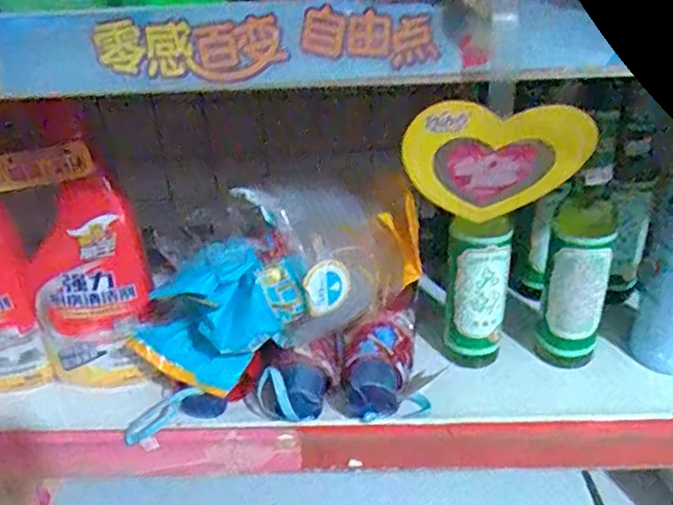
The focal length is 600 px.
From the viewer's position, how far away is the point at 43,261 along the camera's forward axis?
0.451 meters

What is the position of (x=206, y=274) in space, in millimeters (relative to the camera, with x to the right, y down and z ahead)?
(-86, 14, 397)

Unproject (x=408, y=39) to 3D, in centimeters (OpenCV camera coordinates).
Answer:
(3.6, -10.5, 29.6)

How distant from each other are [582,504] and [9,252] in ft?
2.211

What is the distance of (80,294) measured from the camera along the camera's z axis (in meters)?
0.463

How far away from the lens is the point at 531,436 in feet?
1.474

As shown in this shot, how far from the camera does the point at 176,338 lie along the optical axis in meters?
0.459

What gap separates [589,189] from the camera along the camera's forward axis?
0.447m

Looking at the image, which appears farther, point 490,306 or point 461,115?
point 490,306

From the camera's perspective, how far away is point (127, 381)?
0.508m

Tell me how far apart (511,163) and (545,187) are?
0.99 inches

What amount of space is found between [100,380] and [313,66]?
341 millimetres

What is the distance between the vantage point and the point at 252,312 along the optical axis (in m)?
0.435

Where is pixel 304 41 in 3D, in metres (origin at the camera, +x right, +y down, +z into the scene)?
(-0.016, -0.103, 0.294)

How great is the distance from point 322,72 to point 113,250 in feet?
0.780

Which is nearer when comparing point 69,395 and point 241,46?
point 241,46

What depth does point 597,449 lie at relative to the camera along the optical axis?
45.0cm

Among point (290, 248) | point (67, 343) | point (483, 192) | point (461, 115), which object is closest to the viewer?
point (461, 115)

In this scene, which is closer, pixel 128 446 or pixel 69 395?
pixel 128 446

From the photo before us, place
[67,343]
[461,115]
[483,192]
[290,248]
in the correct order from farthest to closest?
[67,343] > [290,248] > [483,192] > [461,115]

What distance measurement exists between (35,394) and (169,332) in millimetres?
154

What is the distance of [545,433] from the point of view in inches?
17.65

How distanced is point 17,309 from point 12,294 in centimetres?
1.4
